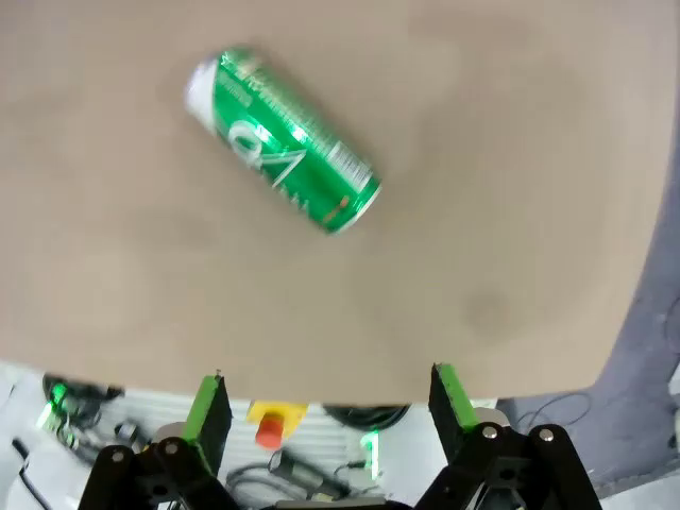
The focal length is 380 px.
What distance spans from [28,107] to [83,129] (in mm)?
82

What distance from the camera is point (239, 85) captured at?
19.8 centimetres

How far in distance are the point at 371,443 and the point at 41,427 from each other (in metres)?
0.677

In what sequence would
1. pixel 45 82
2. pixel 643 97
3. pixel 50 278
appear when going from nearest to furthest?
pixel 643 97 → pixel 45 82 → pixel 50 278

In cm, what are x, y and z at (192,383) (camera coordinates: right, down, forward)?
(-16.1, 13.0, 38.4)

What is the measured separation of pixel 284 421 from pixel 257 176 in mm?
377

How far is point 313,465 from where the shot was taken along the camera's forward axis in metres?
0.656

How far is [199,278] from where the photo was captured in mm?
320

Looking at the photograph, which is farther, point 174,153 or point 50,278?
point 50,278

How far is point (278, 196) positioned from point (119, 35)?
0.618 ft

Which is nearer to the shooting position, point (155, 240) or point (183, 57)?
point (183, 57)

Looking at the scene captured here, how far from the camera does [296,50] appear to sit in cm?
22.9

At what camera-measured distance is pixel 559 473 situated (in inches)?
2.95

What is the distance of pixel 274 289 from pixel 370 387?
0.140 m

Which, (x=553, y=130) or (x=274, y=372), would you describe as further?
(x=274, y=372)

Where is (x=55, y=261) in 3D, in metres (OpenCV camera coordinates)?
(-0.301, -0.003, 0.325)

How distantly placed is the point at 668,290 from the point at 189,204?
200.8 cm

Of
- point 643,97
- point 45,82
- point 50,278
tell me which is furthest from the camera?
point 50,278

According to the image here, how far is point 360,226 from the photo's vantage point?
28.8 centimetres

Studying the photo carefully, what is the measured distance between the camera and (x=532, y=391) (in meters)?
0.360

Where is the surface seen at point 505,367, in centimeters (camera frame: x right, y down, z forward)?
(16.4, 10.2, 34.5)

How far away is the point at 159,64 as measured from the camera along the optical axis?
23.5 cm

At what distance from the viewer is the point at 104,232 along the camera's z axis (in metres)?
0.305
